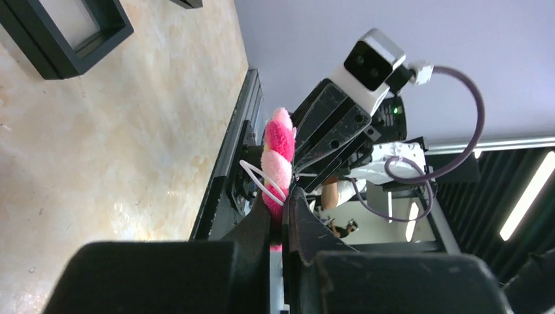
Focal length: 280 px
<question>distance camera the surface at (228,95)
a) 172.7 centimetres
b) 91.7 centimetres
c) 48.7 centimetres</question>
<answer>c) 48.7 centimetres</answer>
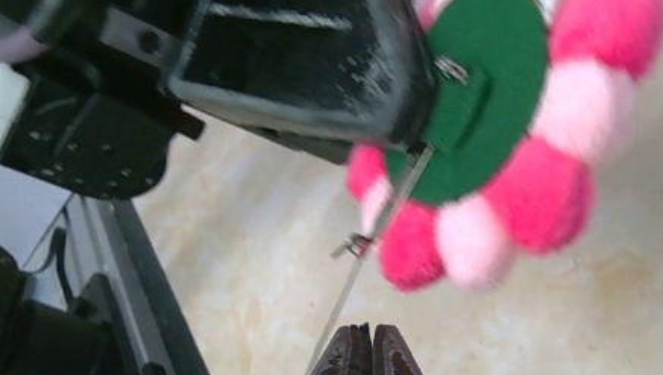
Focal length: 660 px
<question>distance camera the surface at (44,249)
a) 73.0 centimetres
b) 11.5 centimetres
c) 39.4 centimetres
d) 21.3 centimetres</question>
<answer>a) 73.0 centimetres</answer>
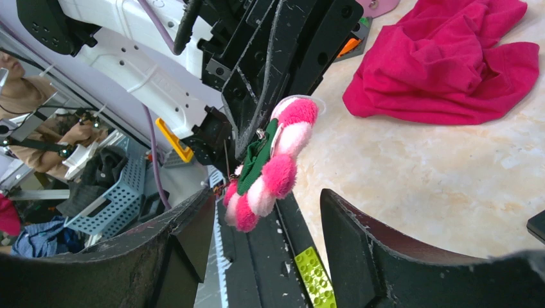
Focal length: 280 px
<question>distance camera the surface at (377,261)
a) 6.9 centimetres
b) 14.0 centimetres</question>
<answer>a) 6.9 centimetres</answer>
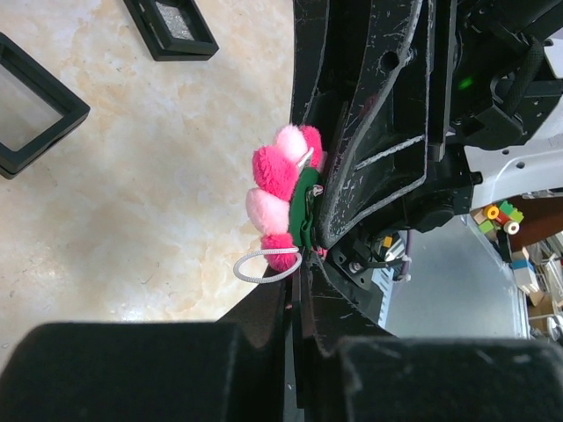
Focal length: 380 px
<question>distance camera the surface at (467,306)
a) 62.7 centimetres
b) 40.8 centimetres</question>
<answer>a) 62.7 centimetres</answer>
